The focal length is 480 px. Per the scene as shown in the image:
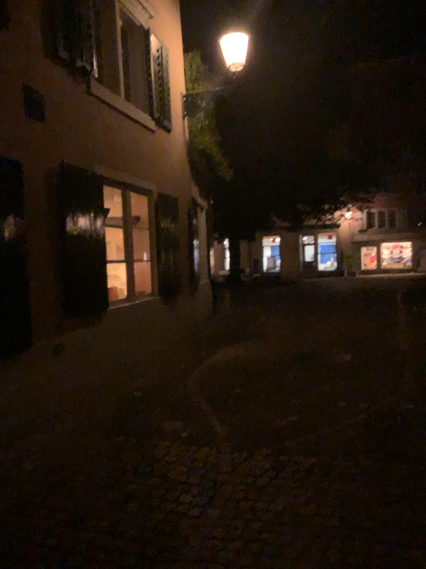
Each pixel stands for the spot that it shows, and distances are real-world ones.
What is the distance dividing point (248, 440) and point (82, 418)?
1.49 m

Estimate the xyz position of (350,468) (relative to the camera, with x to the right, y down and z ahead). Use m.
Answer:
(0.88, 1.21, 3.03)

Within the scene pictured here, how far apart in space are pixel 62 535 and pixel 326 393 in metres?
2.81

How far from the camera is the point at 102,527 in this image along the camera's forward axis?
8.47 ft

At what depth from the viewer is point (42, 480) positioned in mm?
3092

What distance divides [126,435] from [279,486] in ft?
4.51

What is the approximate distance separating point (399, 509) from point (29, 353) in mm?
2990

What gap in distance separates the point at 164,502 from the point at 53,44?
4.11 meters

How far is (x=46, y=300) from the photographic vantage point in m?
4.20

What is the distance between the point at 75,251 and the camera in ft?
15.4

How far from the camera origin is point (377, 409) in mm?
4082

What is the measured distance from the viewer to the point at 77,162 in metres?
4.85

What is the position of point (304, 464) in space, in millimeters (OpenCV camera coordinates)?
(606, 1227, 3139)

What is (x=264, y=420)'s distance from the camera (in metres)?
3.98

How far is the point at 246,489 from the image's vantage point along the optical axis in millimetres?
2904

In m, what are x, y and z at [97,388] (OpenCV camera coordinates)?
(-1.14, 1.10, 4.73)

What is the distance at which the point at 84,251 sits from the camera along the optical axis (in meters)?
4.84

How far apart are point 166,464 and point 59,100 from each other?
3.46 m
